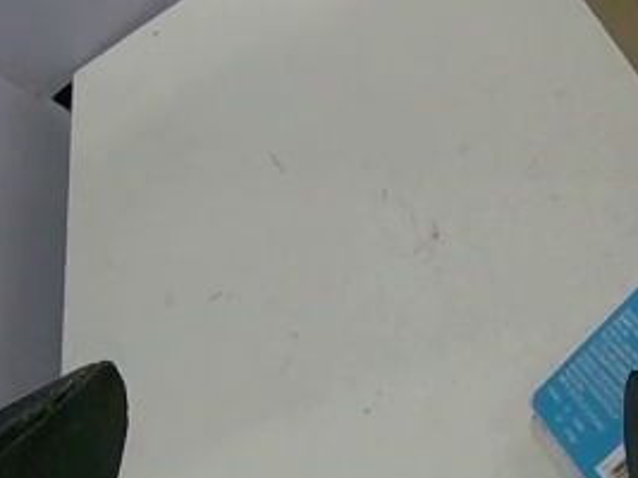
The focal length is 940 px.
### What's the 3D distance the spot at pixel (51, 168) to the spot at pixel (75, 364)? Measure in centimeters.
20.4

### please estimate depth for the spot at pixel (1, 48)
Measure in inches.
29.1

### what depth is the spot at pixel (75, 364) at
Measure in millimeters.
622

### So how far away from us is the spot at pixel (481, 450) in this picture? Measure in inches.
16.2

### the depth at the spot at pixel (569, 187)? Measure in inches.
17.1

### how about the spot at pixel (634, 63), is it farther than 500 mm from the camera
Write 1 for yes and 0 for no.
0

